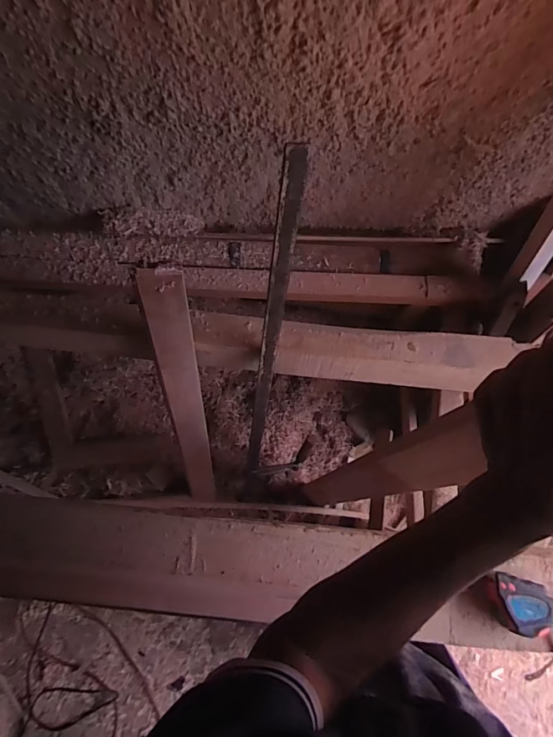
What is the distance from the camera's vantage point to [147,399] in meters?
1.193

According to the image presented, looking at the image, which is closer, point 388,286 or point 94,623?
point 388,286

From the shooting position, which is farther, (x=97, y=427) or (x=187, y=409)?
(x=97, y=427)

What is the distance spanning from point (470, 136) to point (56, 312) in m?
0.714

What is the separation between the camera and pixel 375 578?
35.3 cm

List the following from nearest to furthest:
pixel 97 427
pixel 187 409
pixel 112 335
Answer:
pixel 112 335 < pixel 187 409 < pixel 97 427

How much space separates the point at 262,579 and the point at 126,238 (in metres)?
0.676

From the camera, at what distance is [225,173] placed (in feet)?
2.508

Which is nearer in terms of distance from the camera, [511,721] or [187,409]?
[187,409]

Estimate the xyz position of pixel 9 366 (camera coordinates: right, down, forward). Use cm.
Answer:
(-70.2, -0.5, 111.8)

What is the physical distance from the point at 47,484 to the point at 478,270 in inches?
47.79

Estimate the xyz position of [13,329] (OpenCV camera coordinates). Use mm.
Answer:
(-632, -92, 1018)

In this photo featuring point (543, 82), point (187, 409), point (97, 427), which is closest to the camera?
point (543, 82)

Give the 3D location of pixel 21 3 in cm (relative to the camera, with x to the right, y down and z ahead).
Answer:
(-30.2, -43.2, 50.3)

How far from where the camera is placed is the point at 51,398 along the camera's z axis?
1.137 metres

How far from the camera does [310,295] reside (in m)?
0.837

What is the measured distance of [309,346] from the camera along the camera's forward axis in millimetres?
725

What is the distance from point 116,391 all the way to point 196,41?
85.5cm

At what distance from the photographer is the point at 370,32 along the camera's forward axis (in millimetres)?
520

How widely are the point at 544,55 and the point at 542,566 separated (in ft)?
2.298

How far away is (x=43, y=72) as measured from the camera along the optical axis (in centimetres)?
59.2

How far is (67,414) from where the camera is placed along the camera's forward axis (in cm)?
115.3

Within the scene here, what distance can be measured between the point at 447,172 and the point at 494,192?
11.4 centimetres
